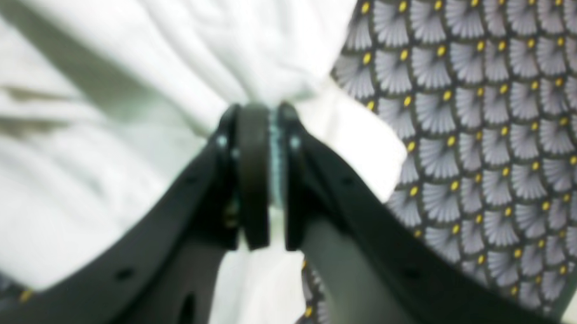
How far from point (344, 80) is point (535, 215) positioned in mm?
184

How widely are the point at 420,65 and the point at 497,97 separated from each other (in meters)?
0.067

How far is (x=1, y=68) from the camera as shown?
0.128 meters

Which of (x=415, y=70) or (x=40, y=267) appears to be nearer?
(x=40, y=267)

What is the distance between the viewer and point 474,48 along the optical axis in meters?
0.230

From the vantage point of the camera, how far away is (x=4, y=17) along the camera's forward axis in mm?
128

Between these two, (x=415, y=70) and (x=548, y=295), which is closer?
(x=415, y=70)

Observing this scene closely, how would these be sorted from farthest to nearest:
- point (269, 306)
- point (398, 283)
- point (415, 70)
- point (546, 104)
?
point (546, 104) → point (415, 70) → point (269, 306) → point (398, 283)

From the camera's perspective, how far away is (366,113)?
19.9 centimetres

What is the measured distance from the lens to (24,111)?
0.133 m

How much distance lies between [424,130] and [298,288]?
12.4 cm

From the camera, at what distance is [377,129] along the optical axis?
7.87 inches

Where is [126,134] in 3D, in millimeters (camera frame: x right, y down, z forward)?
(-71, -12, 149)

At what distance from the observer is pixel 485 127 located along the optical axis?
24.0 centimetres

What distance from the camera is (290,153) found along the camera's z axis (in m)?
0.096

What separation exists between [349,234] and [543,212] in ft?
0.871

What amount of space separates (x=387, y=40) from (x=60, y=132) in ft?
0.581

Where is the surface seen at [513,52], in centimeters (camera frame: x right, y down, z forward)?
(15.4, -7.5, 24.3)

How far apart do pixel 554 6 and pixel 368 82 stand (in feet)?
0.540

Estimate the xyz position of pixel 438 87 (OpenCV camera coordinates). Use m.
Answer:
(0.094, -0.047, 0.222)

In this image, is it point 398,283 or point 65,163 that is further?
point 65,163

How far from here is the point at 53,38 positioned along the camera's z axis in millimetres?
134

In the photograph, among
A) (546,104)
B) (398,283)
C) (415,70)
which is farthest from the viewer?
(546,104)
